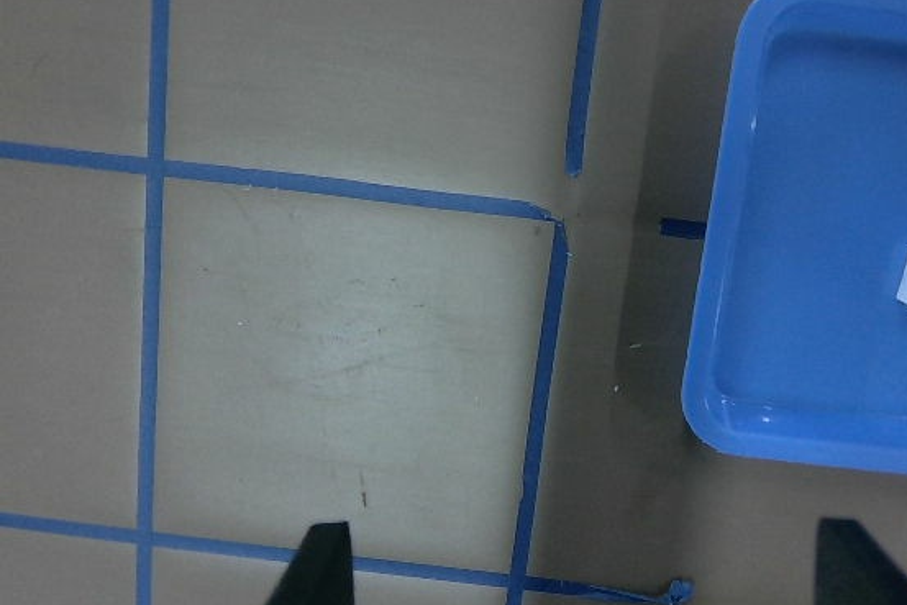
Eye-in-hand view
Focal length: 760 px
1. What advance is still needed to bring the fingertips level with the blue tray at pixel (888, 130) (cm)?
28.1 cm
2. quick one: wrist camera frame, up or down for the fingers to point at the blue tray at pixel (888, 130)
Up
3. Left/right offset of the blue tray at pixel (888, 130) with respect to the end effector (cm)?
19.1 cm right
